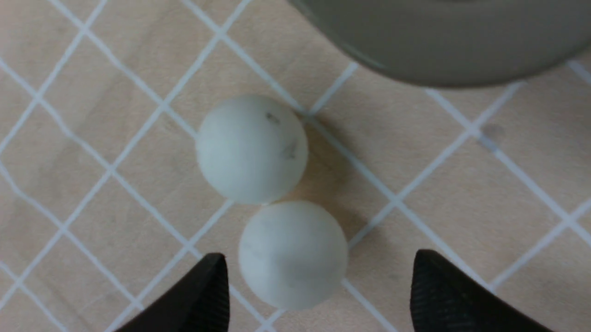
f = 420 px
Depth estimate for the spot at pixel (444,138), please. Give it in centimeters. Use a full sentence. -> The depth of the spot at pixel (444,138) is 15.1 cm.
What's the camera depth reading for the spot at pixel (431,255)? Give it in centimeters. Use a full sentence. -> From where the picture was taken, the spot at pixel (431,255) is about 11.0 cm away.
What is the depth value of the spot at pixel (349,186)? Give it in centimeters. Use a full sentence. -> As far as I can tell, the spot at pixel (349,186) is 16.0 cm from the camera.
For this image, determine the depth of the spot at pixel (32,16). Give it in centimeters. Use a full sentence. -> The camera sees the spot at pixel (32,16) at a depth of 17.4 cm.
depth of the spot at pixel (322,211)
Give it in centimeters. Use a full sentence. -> The estimated depth of the spot at pixel (322,211) from the camera is 14.3 cm.
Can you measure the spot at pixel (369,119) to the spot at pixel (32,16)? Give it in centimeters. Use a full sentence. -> The vector from the spot at pixel (369,119) to the spot at pixel (32,16) has a length of 14.6 cm.
